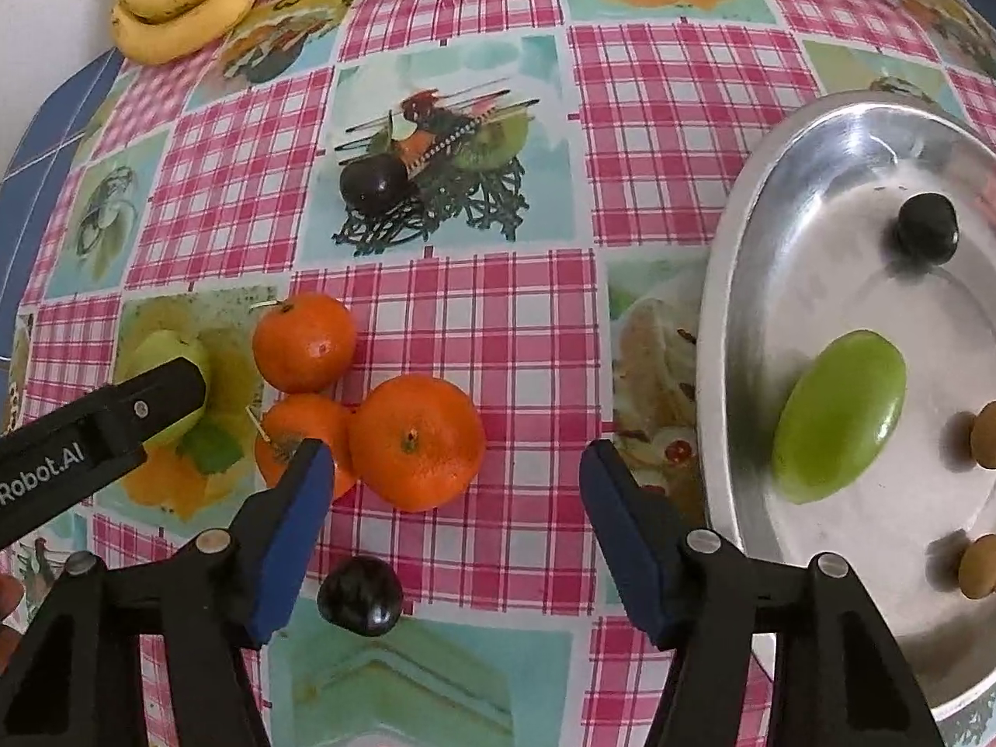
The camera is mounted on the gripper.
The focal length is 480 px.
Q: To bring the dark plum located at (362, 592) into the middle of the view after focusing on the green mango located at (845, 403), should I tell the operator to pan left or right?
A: Left
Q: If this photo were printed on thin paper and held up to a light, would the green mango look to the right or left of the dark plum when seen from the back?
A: Left
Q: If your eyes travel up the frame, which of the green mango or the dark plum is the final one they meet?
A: The green mango
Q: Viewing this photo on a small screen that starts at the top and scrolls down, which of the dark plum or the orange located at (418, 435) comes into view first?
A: The orange
